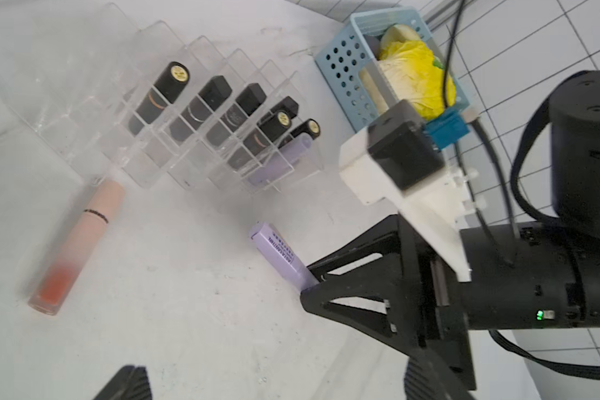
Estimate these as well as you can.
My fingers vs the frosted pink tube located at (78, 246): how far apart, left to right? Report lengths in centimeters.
12 centimeters left
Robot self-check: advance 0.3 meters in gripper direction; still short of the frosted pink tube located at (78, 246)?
no
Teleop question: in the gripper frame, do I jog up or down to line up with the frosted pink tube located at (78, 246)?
down
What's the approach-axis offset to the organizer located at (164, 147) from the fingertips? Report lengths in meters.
0.24 meters
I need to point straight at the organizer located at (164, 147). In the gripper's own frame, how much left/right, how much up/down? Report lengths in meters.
0.08 meters left, 0.04 meters down
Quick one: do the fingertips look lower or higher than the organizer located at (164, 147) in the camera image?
lower
